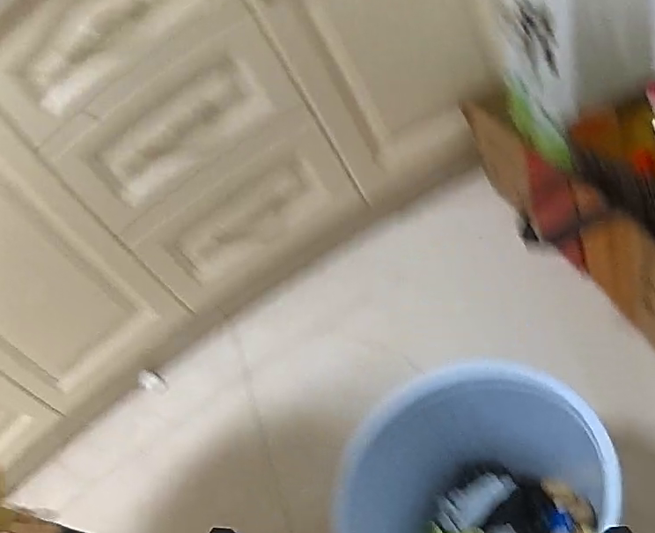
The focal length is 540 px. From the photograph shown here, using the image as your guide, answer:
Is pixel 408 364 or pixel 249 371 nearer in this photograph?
pixel 408 364

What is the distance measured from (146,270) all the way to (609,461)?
840mm

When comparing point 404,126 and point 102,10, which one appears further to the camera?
point 404,126

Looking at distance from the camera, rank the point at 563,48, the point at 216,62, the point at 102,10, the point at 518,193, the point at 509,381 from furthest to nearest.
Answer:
the point at 518,193, the point at 216,62, the point at 102,10, the point at 563,48, the point at 509,381

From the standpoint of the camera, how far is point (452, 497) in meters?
0.53

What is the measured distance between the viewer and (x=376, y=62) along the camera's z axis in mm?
876

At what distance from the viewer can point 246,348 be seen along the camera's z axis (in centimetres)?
104.4

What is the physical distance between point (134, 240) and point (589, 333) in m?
0.77

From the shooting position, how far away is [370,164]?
38.90 inches

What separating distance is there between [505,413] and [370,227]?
2.063ft

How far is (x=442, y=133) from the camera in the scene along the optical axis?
992mm

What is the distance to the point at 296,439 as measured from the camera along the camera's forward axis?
0.83 meters

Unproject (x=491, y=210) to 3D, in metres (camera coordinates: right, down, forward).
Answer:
(0.300, -0.110, 0.982)

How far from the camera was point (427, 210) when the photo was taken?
1.06 meters

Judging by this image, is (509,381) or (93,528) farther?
(93,528)

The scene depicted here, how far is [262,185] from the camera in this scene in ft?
3.12

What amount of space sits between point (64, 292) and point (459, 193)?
780 millimetres

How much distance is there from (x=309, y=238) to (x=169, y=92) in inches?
15.44

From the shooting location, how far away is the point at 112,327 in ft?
3.31

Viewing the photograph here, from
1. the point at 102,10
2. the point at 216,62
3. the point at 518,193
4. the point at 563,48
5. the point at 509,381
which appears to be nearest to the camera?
the point at 509,381

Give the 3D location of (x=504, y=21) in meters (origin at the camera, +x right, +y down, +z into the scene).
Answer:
(0.234, -0.367, 0.705)

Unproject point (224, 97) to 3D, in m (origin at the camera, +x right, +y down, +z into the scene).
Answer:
(-0.169, -0.277, 0.844)

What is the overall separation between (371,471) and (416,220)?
2.188ft
